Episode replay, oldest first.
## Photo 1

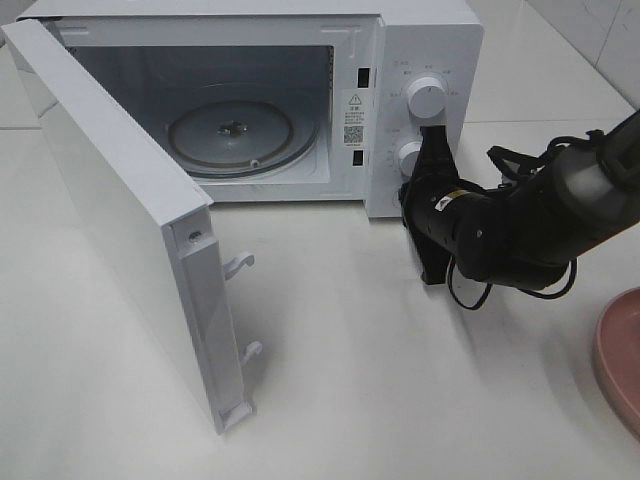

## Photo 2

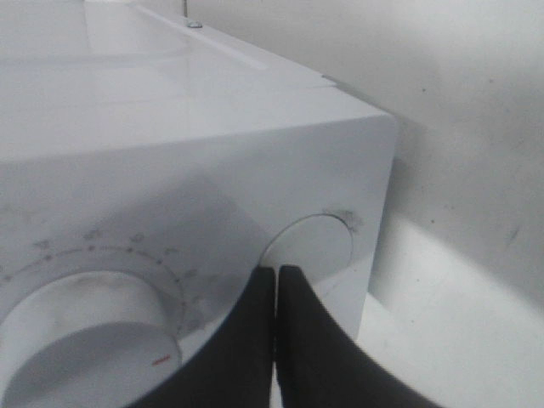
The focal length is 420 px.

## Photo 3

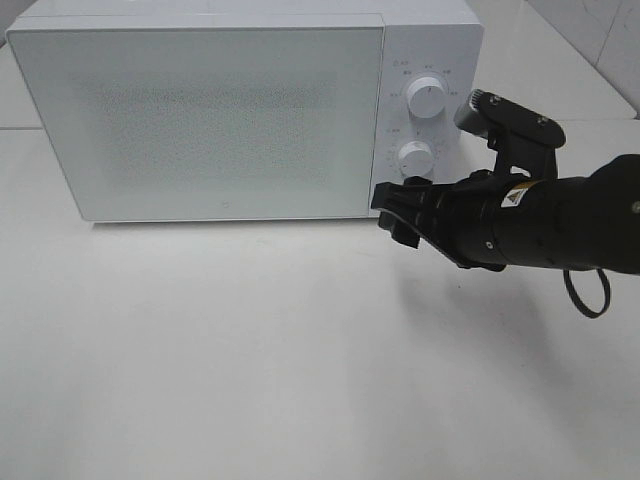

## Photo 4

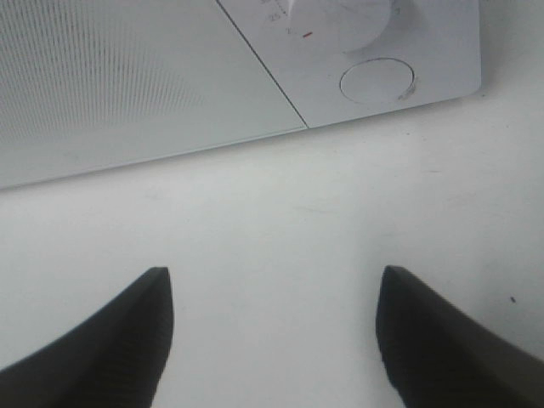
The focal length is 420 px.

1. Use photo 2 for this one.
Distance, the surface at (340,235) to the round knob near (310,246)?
Roughly 0.011 m
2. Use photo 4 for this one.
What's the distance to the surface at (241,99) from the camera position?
Roughly 0.232 m
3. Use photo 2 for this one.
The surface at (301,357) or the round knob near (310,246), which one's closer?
The surface at (301,357)
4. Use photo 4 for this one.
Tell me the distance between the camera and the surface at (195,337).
Roughly 0.248 m
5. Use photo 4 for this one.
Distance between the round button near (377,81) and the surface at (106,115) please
Roughly 0.156 m
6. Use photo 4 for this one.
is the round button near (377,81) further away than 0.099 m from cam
Yep
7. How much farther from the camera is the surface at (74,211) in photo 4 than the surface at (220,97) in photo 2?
0.211 m
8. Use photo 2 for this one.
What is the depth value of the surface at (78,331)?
Roughly 0.083 m
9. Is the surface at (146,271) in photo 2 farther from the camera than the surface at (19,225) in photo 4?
Nope
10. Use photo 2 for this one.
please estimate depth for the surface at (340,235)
Roughly 0.131 m
